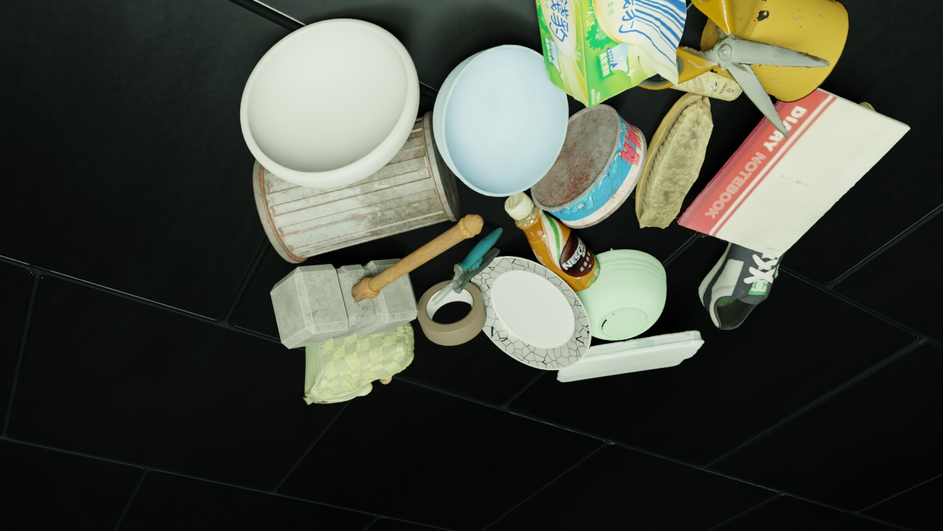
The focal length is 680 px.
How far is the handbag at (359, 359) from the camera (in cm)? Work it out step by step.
Opposite edges: (304, 376), (414, 355)
Real span ≈ 16.6 cm
Span in the image = sqrt((414 - 304)^2 + (376 - 355)^2) = 112 px
Depth = focal length * real span / span in the image = 680 * 16.6 / 112 = 100.8 cm
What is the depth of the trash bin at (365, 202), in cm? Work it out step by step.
Opposite edges: (261, 223), (450, 170)
Real span ≈ 21.8 cm
Span in the image = sqrt((450 - 261)^2 + (223 - 170)^2) = 196 px
Depth = focal length * real span / span in the image = 680 * 21.8 / 196 = 75.6 cm
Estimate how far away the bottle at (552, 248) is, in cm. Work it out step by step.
Opposite edges: (507, 197), (592, 282)
Real span ≈ 15.4 cm
Span in the image = sqrt((592 - 507)^2 + (282 - 197)^2) = 120 px
Depth = focal length * real span / span in the image = 680 * 15.4 / 120 = 87.3 cm
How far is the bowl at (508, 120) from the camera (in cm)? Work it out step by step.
Opposite edges: (502, 44), (502, 196)
Real span ≈ 15.9 cm
Span in the image = 196 - 44 = 152 px
Depth = focal length * real span / span in the image = 680 * 15.9 / 152 = 71.1 cm
